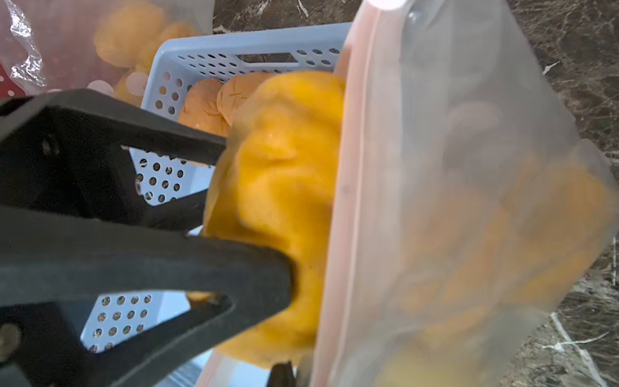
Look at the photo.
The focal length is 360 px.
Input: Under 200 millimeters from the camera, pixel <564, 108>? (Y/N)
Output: N
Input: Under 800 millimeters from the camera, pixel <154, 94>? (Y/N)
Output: Y
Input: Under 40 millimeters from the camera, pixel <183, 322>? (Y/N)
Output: N
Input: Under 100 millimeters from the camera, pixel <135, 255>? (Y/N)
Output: Y
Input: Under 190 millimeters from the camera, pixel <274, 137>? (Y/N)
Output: Y
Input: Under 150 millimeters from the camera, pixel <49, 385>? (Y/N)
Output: Y
